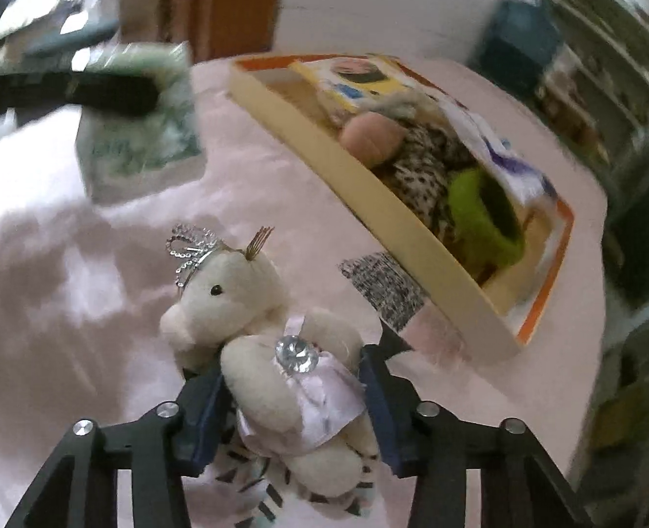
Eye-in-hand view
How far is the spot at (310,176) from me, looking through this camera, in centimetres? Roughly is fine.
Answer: 20 cm
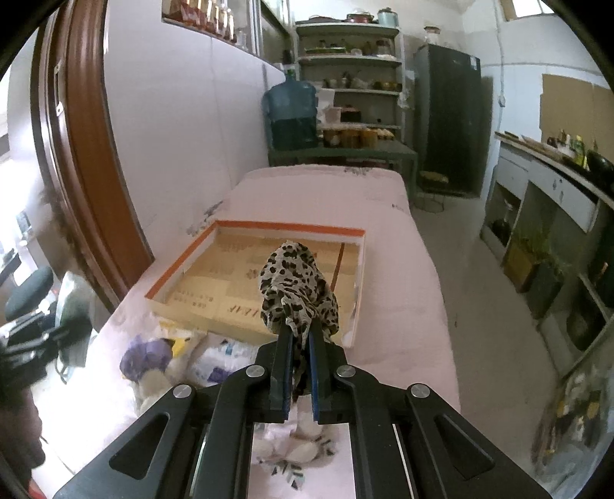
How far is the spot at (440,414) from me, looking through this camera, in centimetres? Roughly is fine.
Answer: 5 cm
